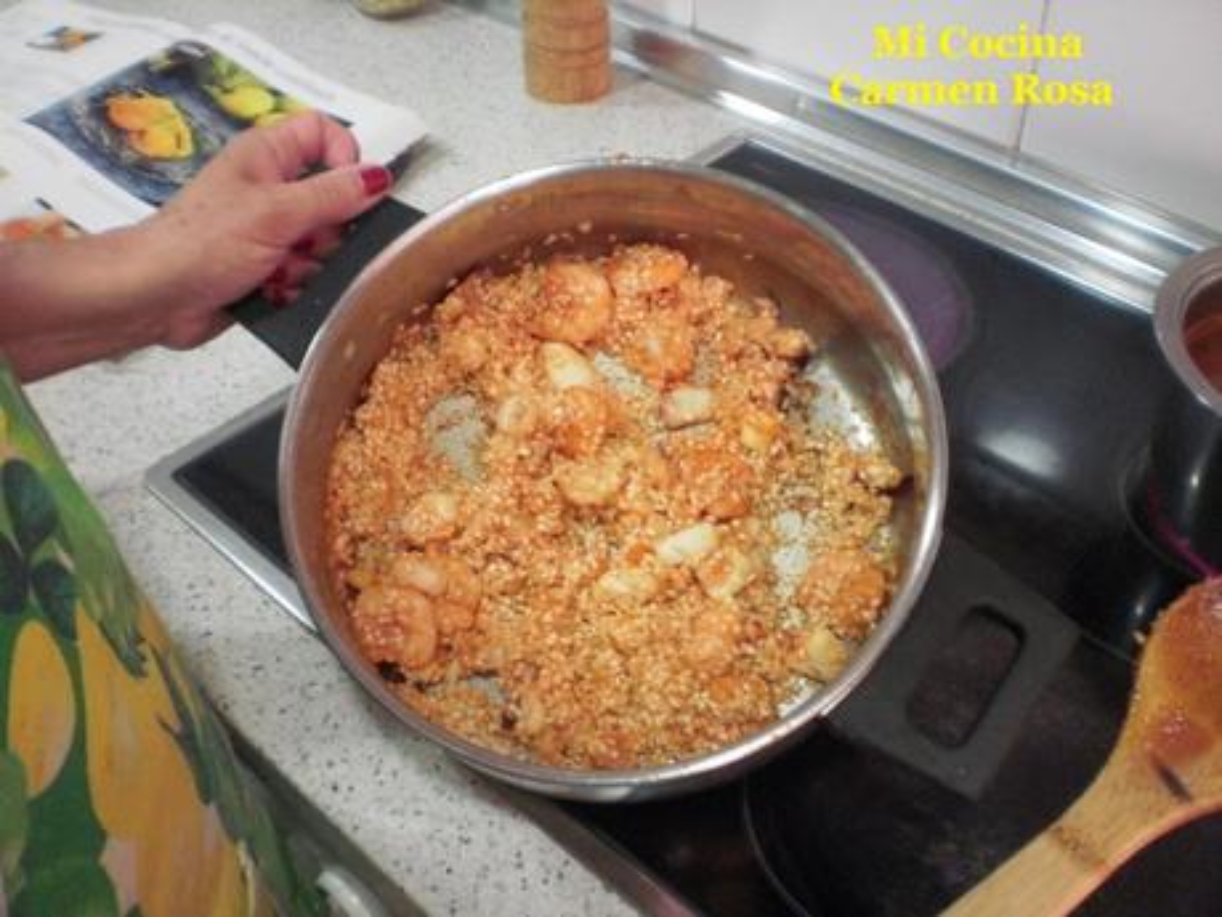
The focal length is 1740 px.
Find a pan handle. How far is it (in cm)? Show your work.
Location: (960, 673)
Opposite edges: (901, 761), (1018, 583)
Size in the image = √((1018 - 901)² + (761 - 583)²) = 213 px
Actual size ≈ 7.2 cm
Distance = focal length × actual size / size in the image = 1740 × 7.2 / 213 = 58.8 cm
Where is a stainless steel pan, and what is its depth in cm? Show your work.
Location: (726, 248)
Opposite edges: (290, 413), (928, 370)
Size in the image = √((928 - 290)² + (413 - 370)²) = 639 px
Actual size ≈ 25.3 cm
Distance = focal length × actual size / size in the image = 1740 × 25.3 / 639 = 68.9 cm
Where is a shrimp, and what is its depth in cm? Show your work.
Location: (846, 591)
Opposite edges: (830, 551), (862, 636)
Size in the image = √((862 - 830)² + (636 - 551)²) = 91 px
Actual size ≈ 3.3 cm
Distance = focal length × actual size / size in the image = 1740 × 3.3 / 91 = 63.1 cm
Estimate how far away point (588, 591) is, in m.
0.65
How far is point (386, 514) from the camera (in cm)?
66.7
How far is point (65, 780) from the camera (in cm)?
44.4
